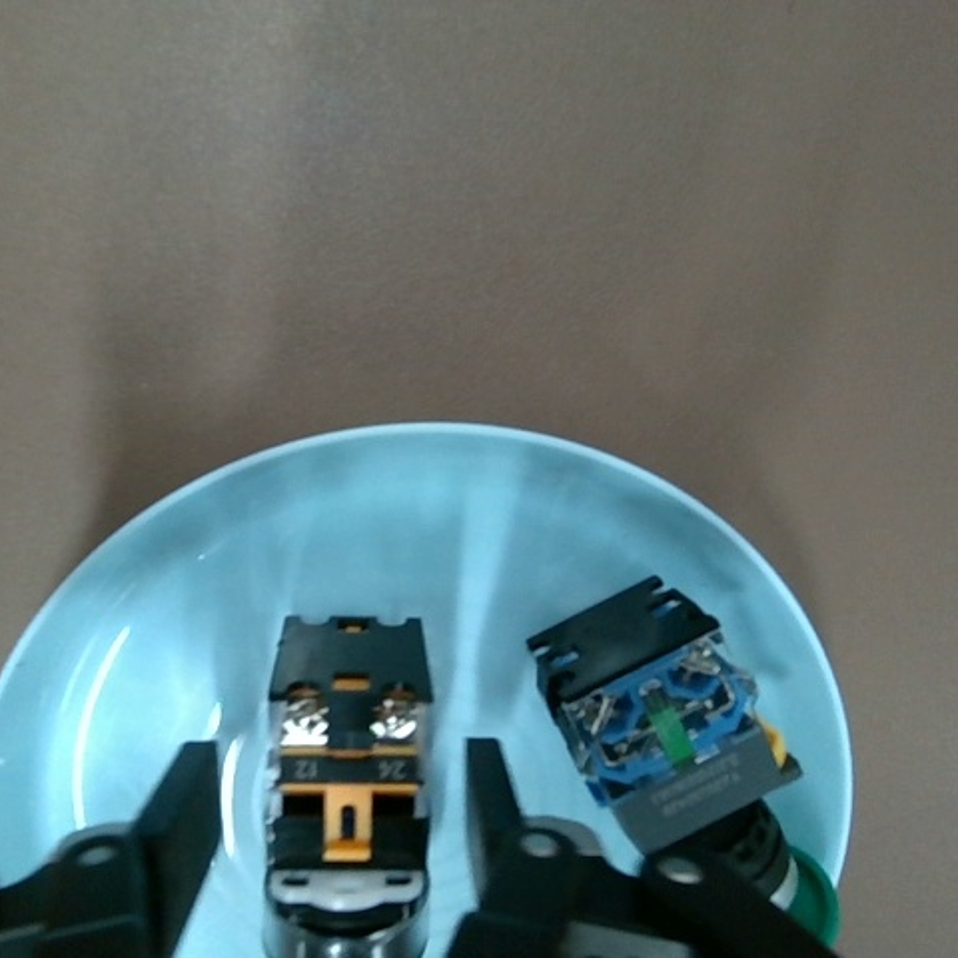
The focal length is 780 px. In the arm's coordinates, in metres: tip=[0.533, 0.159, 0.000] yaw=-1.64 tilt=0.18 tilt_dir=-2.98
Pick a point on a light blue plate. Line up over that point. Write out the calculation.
Light blue plate: pixel (479, 529)
Where the gripper would land: (342, 780)
Offset right in the picture ≈ 0.031 m
Offset up in the picture ≈ 0.051 m
Picture right, in the arm's axes = (cos(yaw), sin(yaw)) = (cos(-1.64), sin(-1.64)) = (-0.069, -0.998)
Picture up, in the arm's axes = (-sin(yaw), cos(yaw)) = (0.998, -0.069)
Move = offset right × picture right + offset up × picture up = 0.031 × (-0.069, -0.998) + 0.051 × (0.998, -0.069) = (0.049, -0.034) m
Goal = tip + move = (0.533, 0.159) + (0.049, -0.034) = (0.582, 0.125) m
Length of the move = √(0.049² + (-0.034)²) = 0.060 m
Lined up before moving (within 0.02 m)? 0.060 ≥ 0.02, so no
